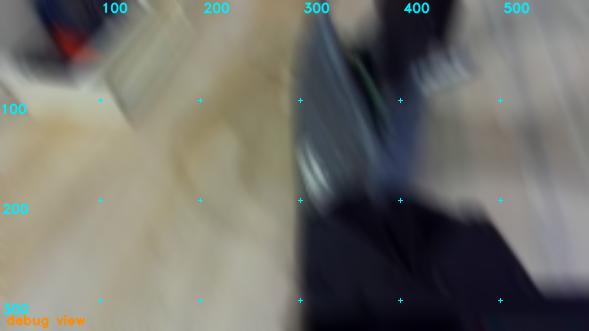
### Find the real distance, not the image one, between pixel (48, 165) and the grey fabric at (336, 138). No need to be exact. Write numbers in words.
ten inches

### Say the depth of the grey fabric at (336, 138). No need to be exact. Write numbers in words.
nine inches

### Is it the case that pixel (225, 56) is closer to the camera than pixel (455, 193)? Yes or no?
no

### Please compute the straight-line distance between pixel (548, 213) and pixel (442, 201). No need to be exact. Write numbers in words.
three inches

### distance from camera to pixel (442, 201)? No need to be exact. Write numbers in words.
eleven inches

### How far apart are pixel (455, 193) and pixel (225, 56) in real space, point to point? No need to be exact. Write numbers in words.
eleven inches

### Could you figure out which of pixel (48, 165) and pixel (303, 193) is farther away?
pixel (48, 165)

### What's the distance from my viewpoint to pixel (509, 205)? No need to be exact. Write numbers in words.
eleven inches

